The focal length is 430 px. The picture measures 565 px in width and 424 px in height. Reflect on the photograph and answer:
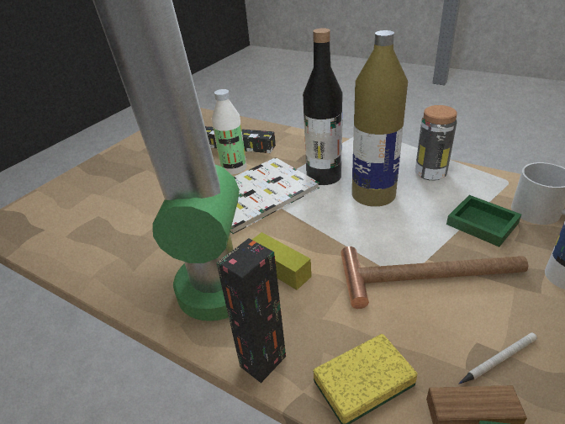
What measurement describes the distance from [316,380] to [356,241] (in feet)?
0.934

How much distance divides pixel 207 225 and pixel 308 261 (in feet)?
0.655

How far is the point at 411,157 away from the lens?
0.969 m

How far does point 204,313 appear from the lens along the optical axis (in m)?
0.626

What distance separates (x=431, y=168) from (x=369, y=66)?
0.276 metres

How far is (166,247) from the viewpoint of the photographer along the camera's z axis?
567mm

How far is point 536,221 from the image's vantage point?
75.7 centimetres

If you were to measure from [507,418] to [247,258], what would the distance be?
1.097ft

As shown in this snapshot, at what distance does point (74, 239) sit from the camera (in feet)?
2.693

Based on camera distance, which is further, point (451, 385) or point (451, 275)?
point (451, 275)

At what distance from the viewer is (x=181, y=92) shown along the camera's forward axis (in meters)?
0.468

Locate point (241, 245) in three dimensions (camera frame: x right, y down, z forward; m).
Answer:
(-0.045, 0.037, 0.478)

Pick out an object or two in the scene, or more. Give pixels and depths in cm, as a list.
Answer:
- hammer (419, 272): 65.9 cm
- jar (435, 142): 83.3 cm
- tray (483, 219): 77.4 cm
- block (287, 262): 67.1 cm

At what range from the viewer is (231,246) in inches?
24.65

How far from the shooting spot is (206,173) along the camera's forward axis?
1.745ft

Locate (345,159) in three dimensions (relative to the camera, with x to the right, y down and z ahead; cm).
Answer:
(14.5, -12.0, 98.4)

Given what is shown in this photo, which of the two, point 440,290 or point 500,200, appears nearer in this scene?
point 440,290

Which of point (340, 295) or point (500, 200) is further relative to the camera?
point (500, 200)
